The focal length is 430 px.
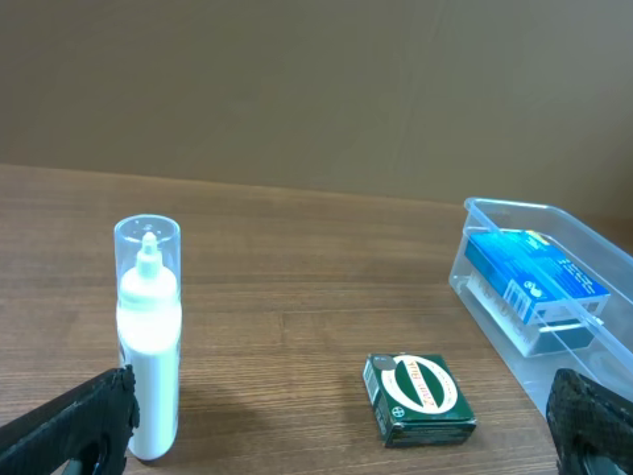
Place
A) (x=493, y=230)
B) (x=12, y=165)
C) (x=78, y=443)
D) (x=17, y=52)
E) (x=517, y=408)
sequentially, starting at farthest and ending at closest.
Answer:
(x=12, y=165), (x=17, y=52), (x=493, y=230), (x=517, y=408), (x=78, y=443)

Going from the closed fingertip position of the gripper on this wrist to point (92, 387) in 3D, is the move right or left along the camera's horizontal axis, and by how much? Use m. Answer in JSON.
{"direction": "left", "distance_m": 0.048}

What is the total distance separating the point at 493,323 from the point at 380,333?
0.111 metres

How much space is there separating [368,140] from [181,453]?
18.43 inches

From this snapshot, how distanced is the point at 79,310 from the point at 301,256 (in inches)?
8.51

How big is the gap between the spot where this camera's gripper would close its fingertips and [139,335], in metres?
0.144

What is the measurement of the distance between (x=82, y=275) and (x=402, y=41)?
454 mm

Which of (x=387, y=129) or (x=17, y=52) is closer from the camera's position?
(x=17, y=52)

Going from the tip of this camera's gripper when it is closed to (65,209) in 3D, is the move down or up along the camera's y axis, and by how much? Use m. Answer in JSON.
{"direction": "up", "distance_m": 0.065}

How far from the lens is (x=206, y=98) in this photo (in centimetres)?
54.9

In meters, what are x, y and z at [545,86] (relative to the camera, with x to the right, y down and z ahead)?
(0.337, -0.222, 0.605)

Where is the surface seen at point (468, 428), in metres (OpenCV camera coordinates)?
(0.104, 0.130, 0.283)

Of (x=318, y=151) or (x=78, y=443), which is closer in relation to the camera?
(x=78, y=443)

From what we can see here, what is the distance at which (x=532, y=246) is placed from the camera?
416 mm

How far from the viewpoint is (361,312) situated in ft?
1.343

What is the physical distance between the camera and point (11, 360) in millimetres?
302

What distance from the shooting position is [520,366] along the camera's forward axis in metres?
0.360

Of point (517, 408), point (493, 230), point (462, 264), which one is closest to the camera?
point (517, 408)

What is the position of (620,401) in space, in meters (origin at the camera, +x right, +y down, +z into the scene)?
(0.054, 0.029, 0.072)

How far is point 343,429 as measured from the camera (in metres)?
0.292

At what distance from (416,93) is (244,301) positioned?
37.9cm

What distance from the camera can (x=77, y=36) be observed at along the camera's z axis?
49.4cm

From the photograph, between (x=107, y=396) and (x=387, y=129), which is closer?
(x=107, y=396)

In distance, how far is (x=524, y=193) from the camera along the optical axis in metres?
0.706

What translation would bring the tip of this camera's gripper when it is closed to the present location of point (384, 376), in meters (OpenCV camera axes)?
(0.043, 0.066, 0.209)

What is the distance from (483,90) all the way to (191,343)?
0.513 meters

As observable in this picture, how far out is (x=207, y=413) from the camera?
0.288 metres
